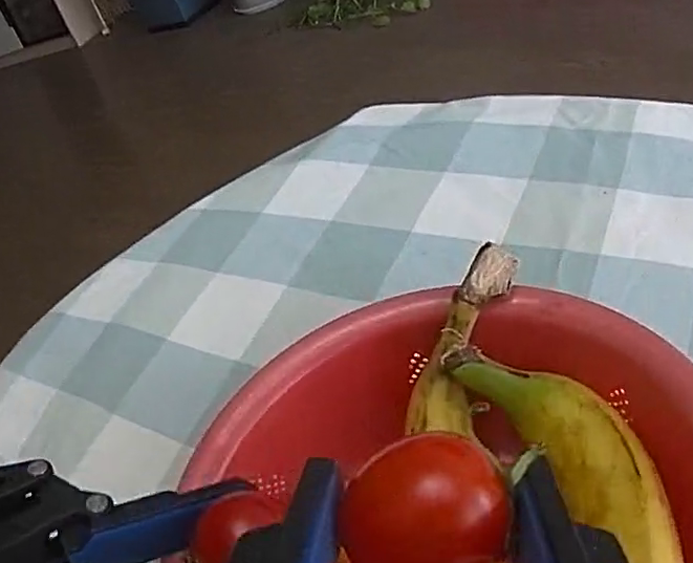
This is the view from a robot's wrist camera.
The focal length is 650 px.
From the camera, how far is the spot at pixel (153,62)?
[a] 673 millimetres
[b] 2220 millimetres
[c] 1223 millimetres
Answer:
[b] 2220 millimetres
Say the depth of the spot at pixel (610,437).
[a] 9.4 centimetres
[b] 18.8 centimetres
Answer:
[b] 18.8 centimetres
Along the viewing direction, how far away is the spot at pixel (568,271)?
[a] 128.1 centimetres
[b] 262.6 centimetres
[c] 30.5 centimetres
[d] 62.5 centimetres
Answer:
[c] 30.5 centimetres
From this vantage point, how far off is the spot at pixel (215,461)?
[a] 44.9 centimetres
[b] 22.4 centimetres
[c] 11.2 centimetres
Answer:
[b] 22.4 centimetres
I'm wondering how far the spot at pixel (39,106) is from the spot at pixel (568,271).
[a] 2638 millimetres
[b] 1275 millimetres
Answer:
[a] 2638 millimetres
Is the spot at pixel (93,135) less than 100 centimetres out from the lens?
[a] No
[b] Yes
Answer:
[a] No
